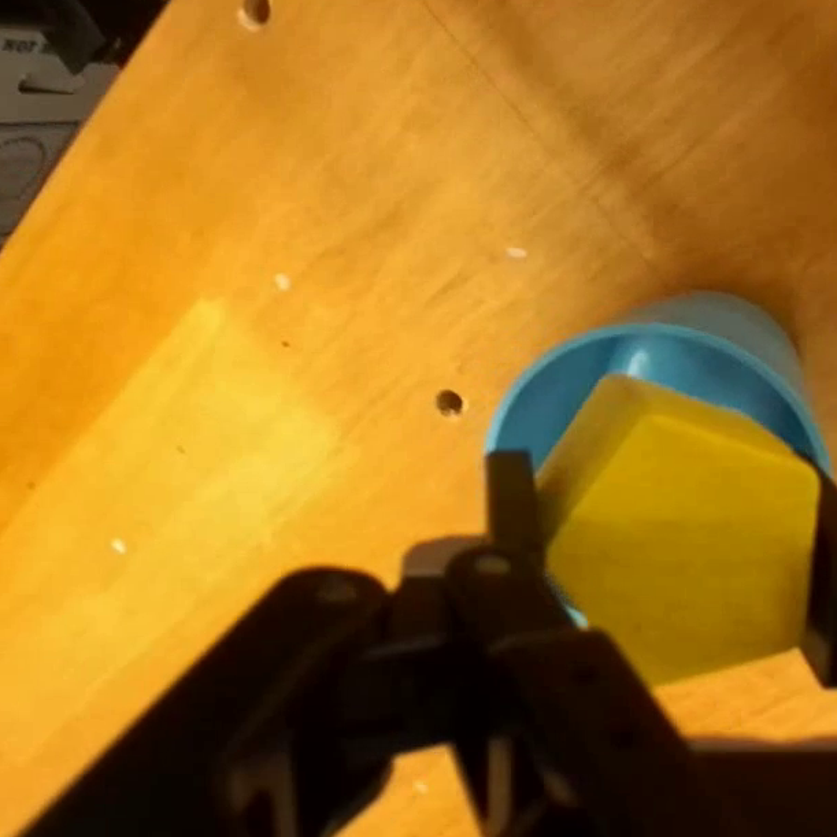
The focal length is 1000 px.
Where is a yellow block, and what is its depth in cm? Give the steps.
Location: (676, 491)
Edge pixels: (546, 519), (811, 549)
Size in the image = √((811 - 546)² + (549 - 519)²) = 267 px
Real size ≈ 3.8 cm
Distance = focal length · real size / size in the image = 1000 · 3.8 / 267 = 14.2 cm
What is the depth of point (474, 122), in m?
0.288
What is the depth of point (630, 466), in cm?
14.1
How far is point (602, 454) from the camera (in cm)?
14.5
